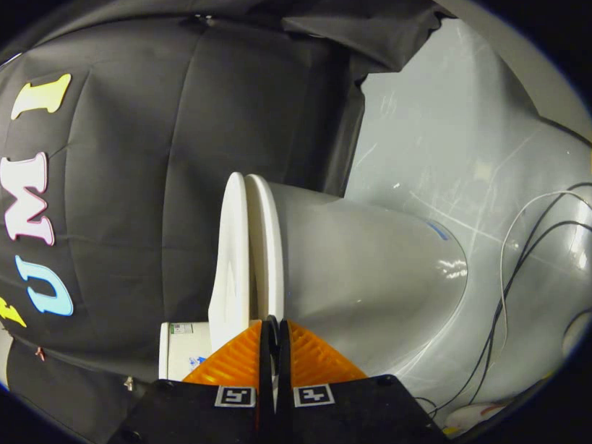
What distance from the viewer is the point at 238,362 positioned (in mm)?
85

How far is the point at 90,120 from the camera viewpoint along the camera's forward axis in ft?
1.421

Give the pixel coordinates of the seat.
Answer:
[267, 246]

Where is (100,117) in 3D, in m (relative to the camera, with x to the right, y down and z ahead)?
(-0.559, -0.361, 0.444)

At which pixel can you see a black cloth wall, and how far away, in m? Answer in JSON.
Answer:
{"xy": [146, 174], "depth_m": 0.569}

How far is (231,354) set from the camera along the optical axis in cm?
9.2

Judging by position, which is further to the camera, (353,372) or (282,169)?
(282,169)

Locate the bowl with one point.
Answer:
[371, 275]

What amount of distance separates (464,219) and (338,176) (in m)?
0.449

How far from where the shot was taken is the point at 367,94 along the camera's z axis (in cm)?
67.1

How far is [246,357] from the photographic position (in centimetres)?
9.0

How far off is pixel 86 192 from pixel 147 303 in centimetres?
50.0

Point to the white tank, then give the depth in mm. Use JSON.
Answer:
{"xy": [179, 351], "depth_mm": 427}

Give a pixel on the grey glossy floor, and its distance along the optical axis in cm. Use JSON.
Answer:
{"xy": [443, 138], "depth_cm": 43.1}

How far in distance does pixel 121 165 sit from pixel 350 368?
736 millimetres

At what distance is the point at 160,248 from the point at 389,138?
0.787 m

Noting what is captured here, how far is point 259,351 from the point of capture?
0.096 m

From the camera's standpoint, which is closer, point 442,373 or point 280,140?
point 442,373

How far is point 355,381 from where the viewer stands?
0.215ft

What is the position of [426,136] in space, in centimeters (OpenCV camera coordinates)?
(32.1, -23.8, 48.1)

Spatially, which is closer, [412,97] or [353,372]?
[353,372]

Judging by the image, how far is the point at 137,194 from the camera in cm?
57.8
